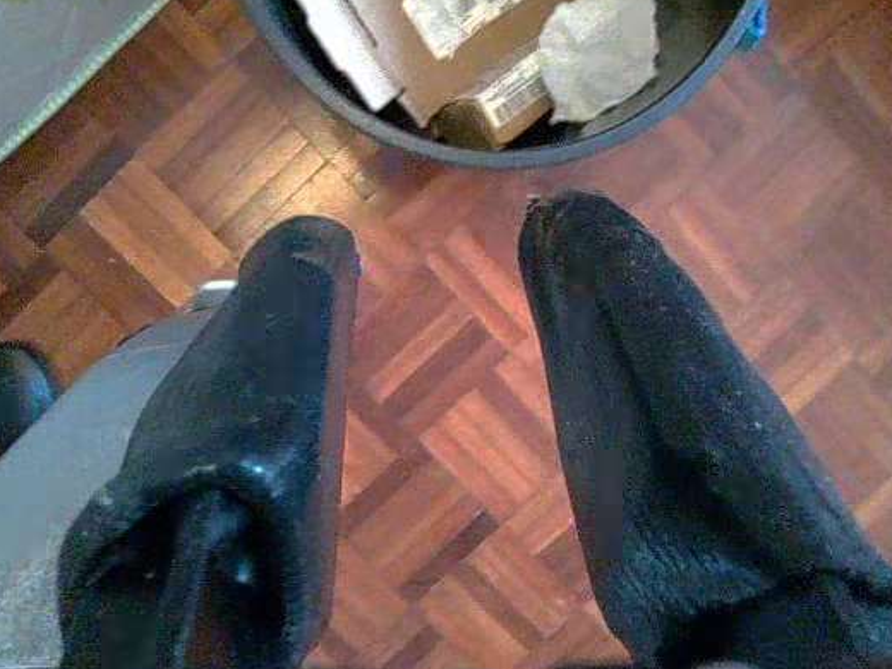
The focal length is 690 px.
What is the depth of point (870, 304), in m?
0.686
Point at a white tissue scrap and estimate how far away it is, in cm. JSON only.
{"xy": [599, 42], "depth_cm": 43.5}
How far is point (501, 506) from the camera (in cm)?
69.0
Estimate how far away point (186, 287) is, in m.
0.660
